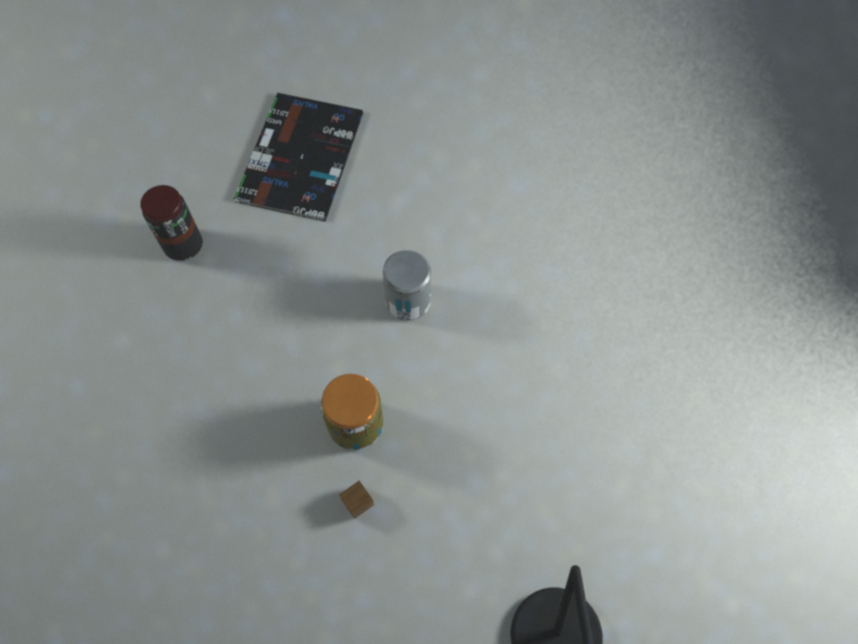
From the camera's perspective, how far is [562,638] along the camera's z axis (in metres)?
1.098

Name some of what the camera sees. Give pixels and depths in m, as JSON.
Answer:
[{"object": "jar", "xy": [171, 222], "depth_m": 1.251}]

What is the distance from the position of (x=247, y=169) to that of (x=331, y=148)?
0.152 meters

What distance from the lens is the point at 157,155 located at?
1.446 meters

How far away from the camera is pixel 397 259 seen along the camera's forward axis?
123.6cm

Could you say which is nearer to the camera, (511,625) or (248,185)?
(511,625)

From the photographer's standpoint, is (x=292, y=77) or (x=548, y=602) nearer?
(x=548, y=602)

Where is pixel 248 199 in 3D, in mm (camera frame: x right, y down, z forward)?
(-312, -211, 1395)

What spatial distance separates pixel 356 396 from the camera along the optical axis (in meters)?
1.141

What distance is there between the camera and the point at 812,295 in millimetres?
1340

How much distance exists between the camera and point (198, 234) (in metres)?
1.341

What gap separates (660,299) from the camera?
1335 millimetres

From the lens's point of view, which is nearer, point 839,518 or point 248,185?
point 839,518

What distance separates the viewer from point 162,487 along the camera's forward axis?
1.197 metres

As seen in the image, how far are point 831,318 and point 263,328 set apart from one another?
3.040 feet

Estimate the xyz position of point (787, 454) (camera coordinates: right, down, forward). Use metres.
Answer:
(0.544, 0.201, 1.226)

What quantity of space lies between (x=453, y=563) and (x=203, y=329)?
1.772 feet

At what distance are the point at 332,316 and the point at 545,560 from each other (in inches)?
19.79
